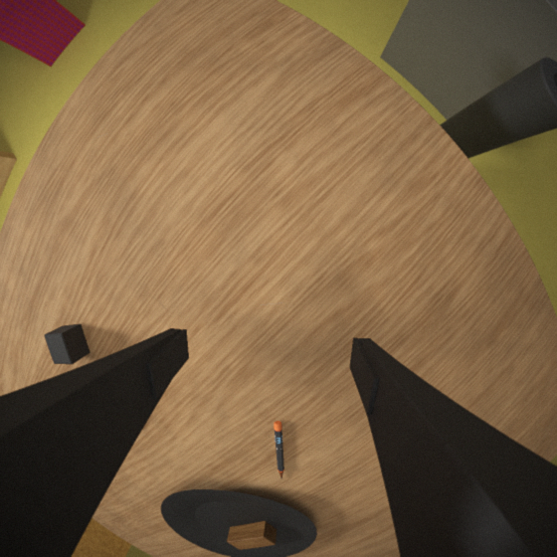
How should I move — left/right, up/down — so the gripper aims at the block at [252, 535], in inches? Reply in plain English.
1.4 inches to the left and 13.4 inches down to line up with the block at [252, 535].
How should I move — left/right, up/down — so the gripper aims at the plate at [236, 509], in inches? Reply in plain English.
2.3 inches to the left and 12.1 inches down to line up with the plate.
How should I move — left/right, up/down — so the gripper aims at the spot at [424, 195], in inches? Reply in plain English.
4.9 inches to the right and 3.4 inches up to line up with the spot at [424, 195].
How should I move — left/right, up/down — so the gripper aims at the cube at [67, 344], in inches? Reply in plain English.
8.5 inches to the left and 2.1 inches down to line up with the cube at [67, 344].
How should I move — left/right, up/down — so the gripper aims at the spot at [21, 254], in inches? Reply in plain English.
12.7 inches to the left and 1.6 inches up to line up with the spot at [21, 254].
How should I move — left/right, up/down — so the gripper aims at the spot at [159, 228], in inches? Reply in plain English.
4.2 inches to the left and 2.2 inches up to line up with the spot at [159, 228].
